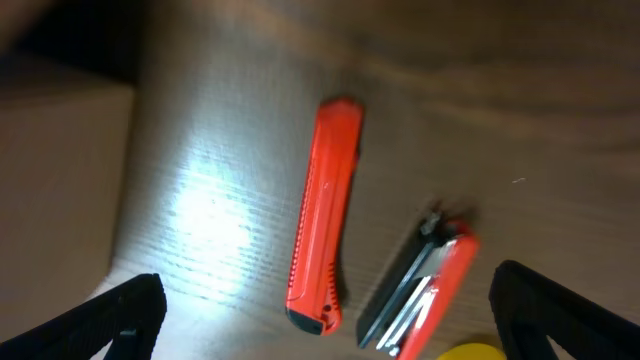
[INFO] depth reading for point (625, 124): 18 centimetres
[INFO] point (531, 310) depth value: 8 centimetres
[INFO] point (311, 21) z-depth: 16 centimetres
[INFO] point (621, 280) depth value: 21 centimetres
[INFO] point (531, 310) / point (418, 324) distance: 14 centimetres
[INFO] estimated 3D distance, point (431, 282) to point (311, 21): 16 centimetres
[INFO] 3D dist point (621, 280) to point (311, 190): 21 centimetres
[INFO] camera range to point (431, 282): 19 centimetres
